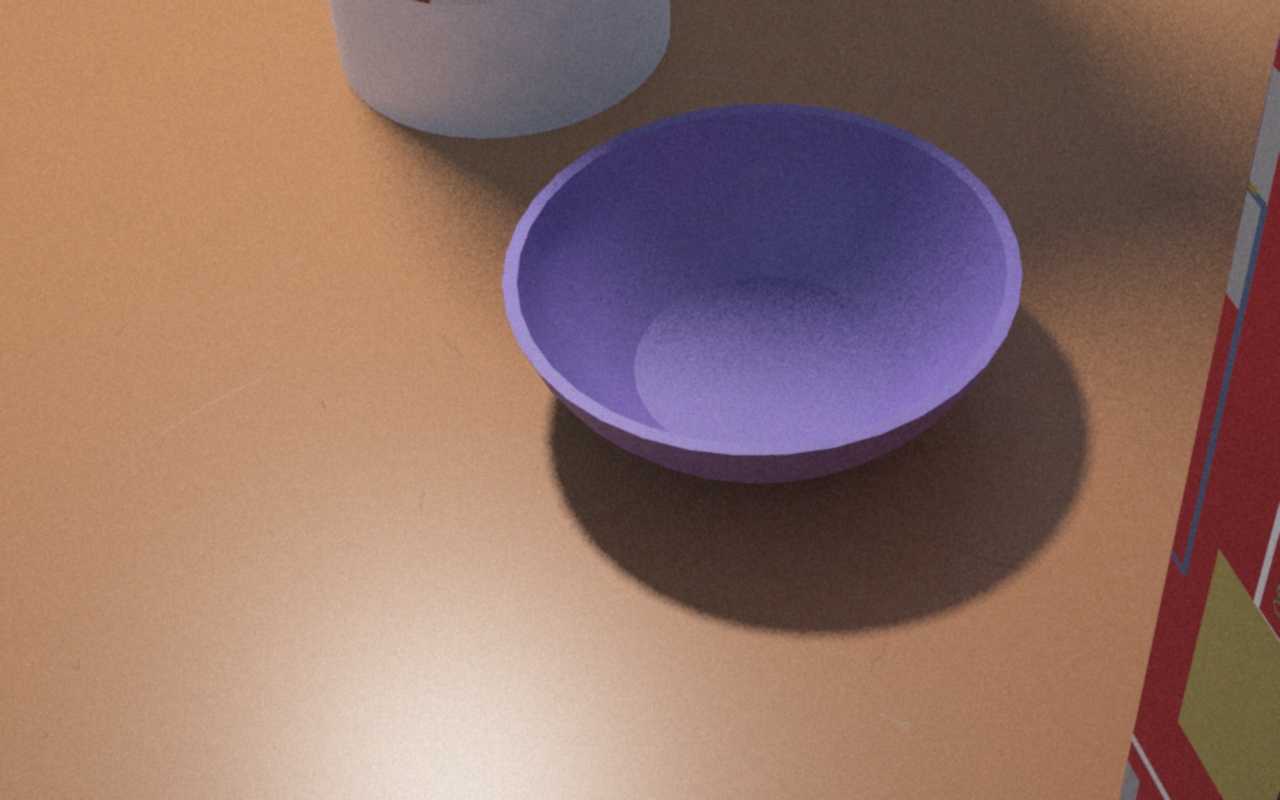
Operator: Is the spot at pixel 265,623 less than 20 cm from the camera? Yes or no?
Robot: no
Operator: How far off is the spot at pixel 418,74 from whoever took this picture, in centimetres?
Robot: 48.3
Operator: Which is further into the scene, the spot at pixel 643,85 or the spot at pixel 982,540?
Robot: spot at pixel 643,85
